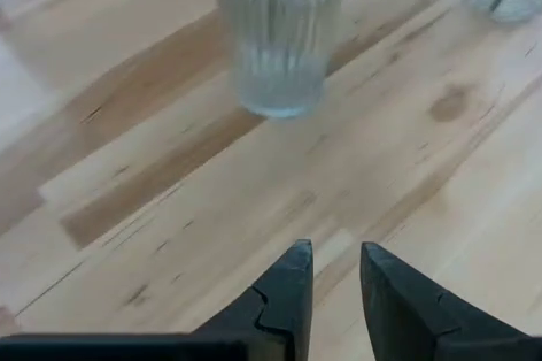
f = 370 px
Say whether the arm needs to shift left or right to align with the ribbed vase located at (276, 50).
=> left
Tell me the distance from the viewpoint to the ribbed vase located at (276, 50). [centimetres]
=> 17.1
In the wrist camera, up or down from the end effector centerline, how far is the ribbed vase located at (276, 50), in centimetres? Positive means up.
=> +6.0
